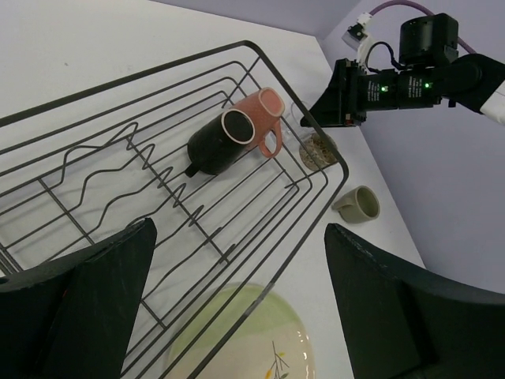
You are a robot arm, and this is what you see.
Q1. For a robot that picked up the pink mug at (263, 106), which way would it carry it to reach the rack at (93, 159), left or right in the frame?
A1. left

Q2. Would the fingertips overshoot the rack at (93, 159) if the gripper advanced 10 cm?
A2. no

